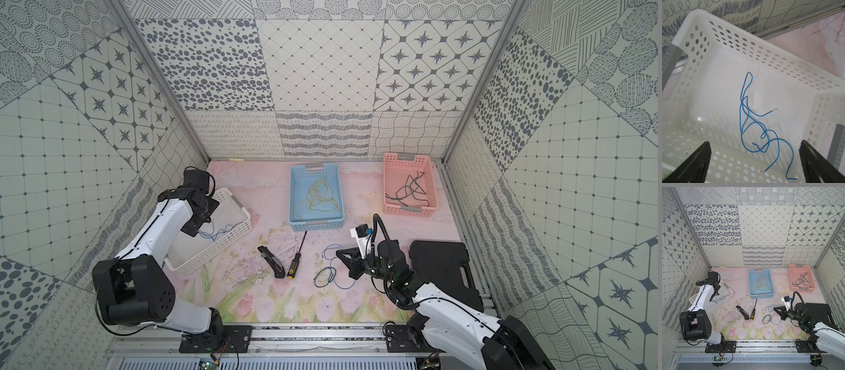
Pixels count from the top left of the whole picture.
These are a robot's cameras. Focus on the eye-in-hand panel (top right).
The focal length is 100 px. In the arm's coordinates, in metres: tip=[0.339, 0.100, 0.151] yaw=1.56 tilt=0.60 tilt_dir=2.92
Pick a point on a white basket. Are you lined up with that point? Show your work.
White basket: pixel (769, 55)
Spot straight below the gripper: (746, 120)
Offset right in the image: about 0.037 m
Offset up in the image: about 0.116 m
Image right, in the arm's axes = (cos(yaw), sin(yaw)) = (cos(1.56), sin(1.56)) = (0.011, 1.000)
Image up, in the arm's axes = (-sin(yaw), cos(yaw)) = (-1.000, 0.011)
Move = offset right * image right + offset up * image up = 0.037 * (0.011, 1.000) + 0.116 * (-1.000, 0.011) = (-0.116, 0.038) m
New position = tip + move = (0.339, 0.100) + (-0.116, 0.038) = (0.223, 0.138) m
Length of the move = sqrt((-0.116)^2 + 0.038^2) = 0.122 m
Lined up (within 0.02 m)? 0.122 >= 0.02, so no
